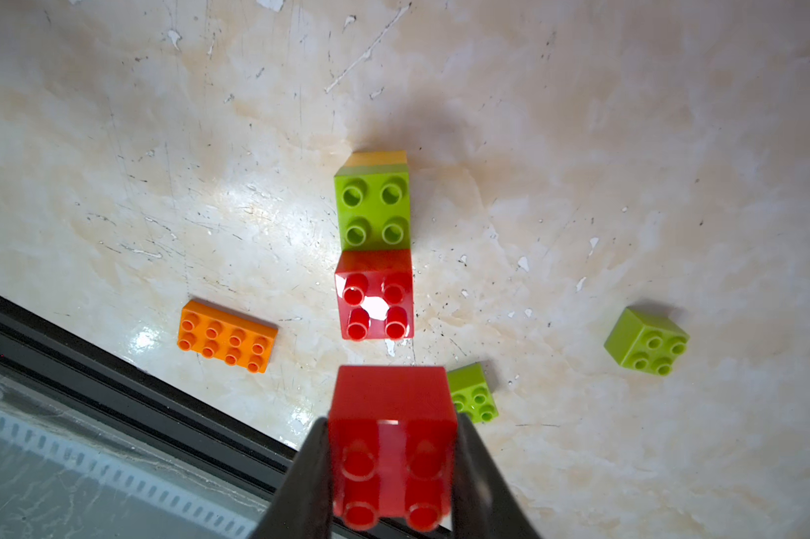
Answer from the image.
**Question:** Please estimate the real-world length of the orange brick at (216,333), taking its longest visible dimension.
a: 0.09 m
b: 0.06 m
c: 0.14 m
**Answer:** b: 0.06 m

**Question:** To pick up the orange brick at (216,333), how wide is it across?
a: 0.01 m
b: 0.03 m
c: 0.02 m
d: 0.06 m
**Answer:** b: 0.03 m

